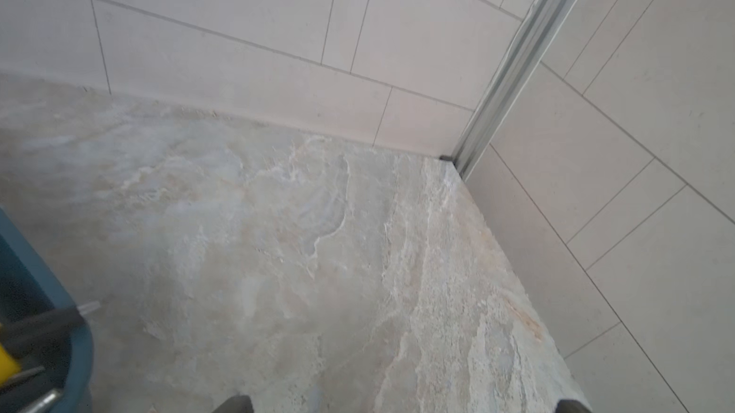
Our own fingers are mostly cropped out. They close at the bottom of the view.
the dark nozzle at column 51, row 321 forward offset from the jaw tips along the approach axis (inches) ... 1.5
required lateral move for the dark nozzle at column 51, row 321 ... left
